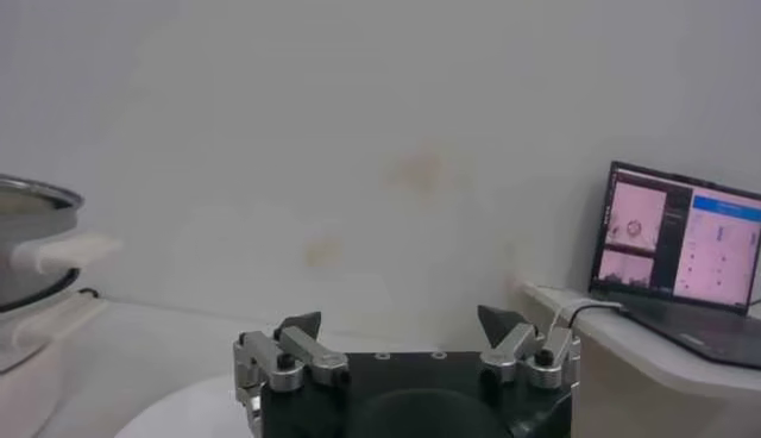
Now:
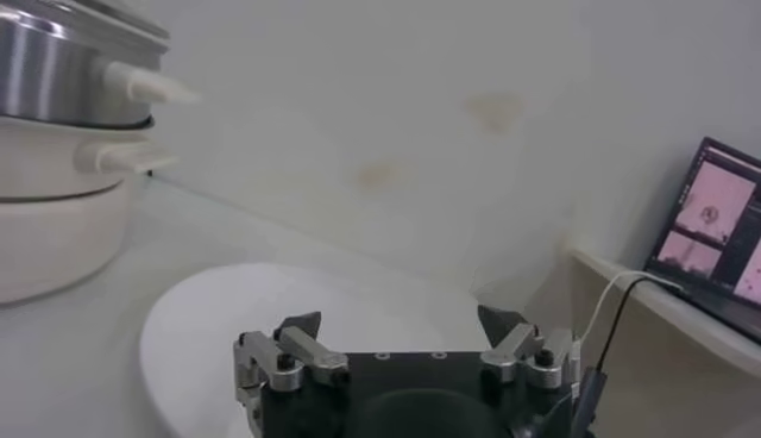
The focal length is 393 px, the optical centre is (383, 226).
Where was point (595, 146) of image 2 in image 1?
[518, 187]
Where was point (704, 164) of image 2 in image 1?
[618, 185]
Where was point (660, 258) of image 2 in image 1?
[601, 277]
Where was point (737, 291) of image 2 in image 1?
[676, 292]
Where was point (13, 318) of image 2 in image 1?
out of view
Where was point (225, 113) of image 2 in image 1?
[162, 224]
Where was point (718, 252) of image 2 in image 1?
[650, 260]
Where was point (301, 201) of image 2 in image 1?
[252, 292]
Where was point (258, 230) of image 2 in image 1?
[212, 332]
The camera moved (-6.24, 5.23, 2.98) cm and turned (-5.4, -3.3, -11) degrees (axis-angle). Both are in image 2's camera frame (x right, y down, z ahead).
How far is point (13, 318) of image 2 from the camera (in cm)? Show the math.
Match in image 1: out of view, so can't triangulate
Estimated depth ≈ 29.0 cm
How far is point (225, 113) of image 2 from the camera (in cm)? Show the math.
Match in image 1: (162, 224)
Lens distortion: small
Without the rotation = (162, 224) rotated by (5.4, 3.3, 11) degrees = (197, 148)
Parallax in y = 148 − 113 = 35 px
Pixels from centre = 148 − 226 = -78 px
Depth = (focal length × move down − pixels from centre × move ahead) ÷ parallax = (393 × 5.23 − (-78) × 2.98) ÷ 35 = (2055.39 − (-232.44)) ÷ 35 = 2287.83 ÷ 35 = 65.4 cm
